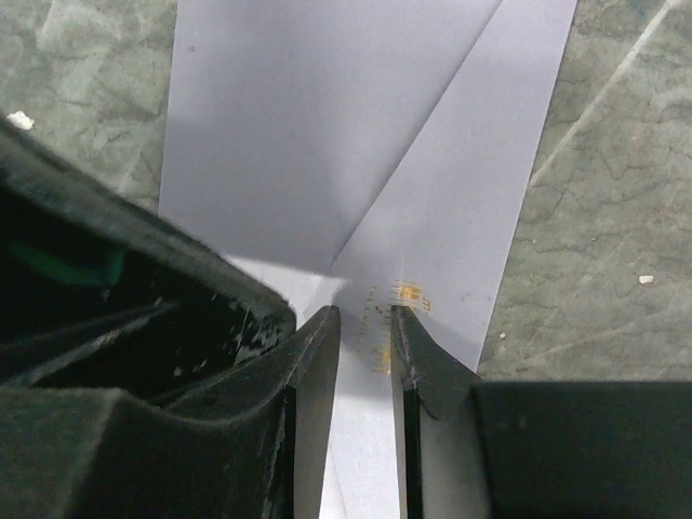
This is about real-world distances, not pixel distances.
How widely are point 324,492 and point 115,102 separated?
144 millimetres

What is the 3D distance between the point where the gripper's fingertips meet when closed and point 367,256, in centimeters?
2.0

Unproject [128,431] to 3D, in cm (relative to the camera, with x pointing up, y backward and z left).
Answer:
(-1.4, -3.8, 1.7)

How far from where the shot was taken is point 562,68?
12.6cm

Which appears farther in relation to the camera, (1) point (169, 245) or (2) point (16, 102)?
(2) point (16, 102)

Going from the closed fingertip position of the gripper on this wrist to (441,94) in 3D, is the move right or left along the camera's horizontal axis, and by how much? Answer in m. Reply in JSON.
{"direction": "right", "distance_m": 0.021}

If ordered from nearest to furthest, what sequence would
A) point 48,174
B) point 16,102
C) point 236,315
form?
1. point 48,174
2. point 236,315
3. point 16,102

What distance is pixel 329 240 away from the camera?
14.4 cm

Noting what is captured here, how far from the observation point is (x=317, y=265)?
0.481 ft

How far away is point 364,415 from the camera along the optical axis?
15.8cm

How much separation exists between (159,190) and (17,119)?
4.5 cm

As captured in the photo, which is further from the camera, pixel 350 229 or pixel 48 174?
pixel 350 229

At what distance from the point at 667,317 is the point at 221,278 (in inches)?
5.34

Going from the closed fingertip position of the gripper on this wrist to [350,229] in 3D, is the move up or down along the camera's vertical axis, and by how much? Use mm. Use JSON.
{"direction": "up", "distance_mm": 27}

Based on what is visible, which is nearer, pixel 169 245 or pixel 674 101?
pixel 169 245

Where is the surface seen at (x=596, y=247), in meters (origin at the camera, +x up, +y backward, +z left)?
(0.004, -0.137, -0.077)

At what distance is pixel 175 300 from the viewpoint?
9.0 cm

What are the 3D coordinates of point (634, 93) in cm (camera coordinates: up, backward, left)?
(4.7, -12.6, -8.1)

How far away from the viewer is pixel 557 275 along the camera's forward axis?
14.1cm

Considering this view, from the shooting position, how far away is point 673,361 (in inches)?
5.69

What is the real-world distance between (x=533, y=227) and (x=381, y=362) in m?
0.064

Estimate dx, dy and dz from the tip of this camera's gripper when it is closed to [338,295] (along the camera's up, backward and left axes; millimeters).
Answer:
(7, 1, 8)

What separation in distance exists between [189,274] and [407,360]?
1.80 inches

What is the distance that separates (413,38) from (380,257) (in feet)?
0.207

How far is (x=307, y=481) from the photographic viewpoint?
9.8 cm

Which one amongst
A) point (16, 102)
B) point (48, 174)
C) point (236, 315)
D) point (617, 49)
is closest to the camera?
point (48, 174)

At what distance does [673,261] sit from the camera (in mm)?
136
